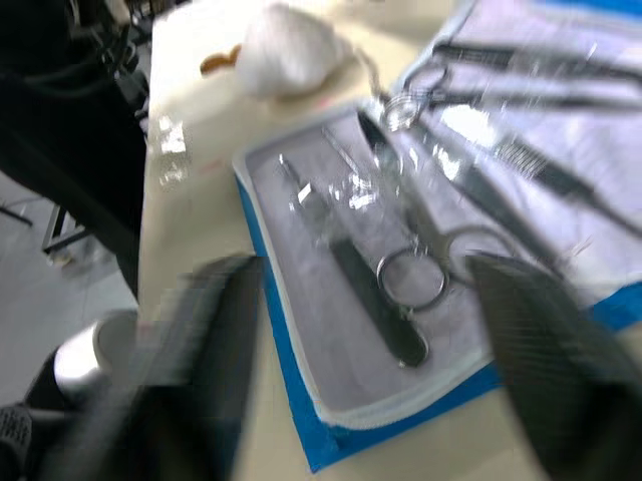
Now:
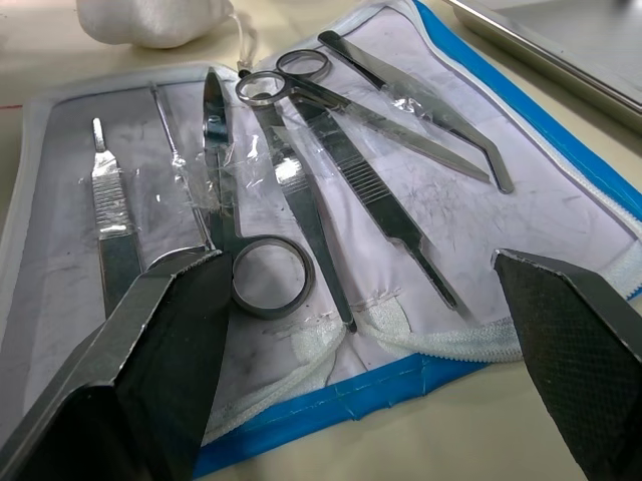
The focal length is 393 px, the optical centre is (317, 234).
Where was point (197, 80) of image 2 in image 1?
[346, 114]
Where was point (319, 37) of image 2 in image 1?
[436, 48]
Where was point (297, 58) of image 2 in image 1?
[421, 74]
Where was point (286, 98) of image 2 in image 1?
[426, 111]
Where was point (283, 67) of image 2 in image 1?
[412, 86]
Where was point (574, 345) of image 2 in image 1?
on the gripper
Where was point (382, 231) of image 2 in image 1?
[556, 194]
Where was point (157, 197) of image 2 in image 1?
[358, 207]
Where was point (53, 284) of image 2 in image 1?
[306, 281]
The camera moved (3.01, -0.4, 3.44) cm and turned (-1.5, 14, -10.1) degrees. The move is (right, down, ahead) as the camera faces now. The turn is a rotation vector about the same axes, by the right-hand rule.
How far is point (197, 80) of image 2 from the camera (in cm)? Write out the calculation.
In image 1: (346, 114)
Lens distortion: small
With the camera's turn undone = (346, 114) rotated by (1.5, -14, 10.1) degrees = (272, 101)
Parallax in x = 272 − 197 = 75 px
Pixels from centre = 272 − 317 = -45 px
Depth = (focal length × move right − pixels from centre × move ahead) / parallax = (393 × 3.01 − (-45) × 3.44) / 75 = (1182.93 − (-154.8)) / 75 = 1337.73 / 75 = 17.8 cm
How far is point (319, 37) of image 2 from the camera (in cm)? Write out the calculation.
In image 1: (436, 48)
Lens distortion: small
With the camera's turn undone = (436, 48) rotated by (1.5, -14, 10.1) degrees = (368, 60)
Parallax in x = 368 − 319 = 49 px
Pixels from centre = 368 − 317 = 51 px
Depth = (focal length × move right − pixels from centre × move ahead) / parallax = (393 × 3.01 − 51 × 3.44) / 49 = (1182.93 − 175.44) / 49 = 1007.49 / 49 = 20.6 cm
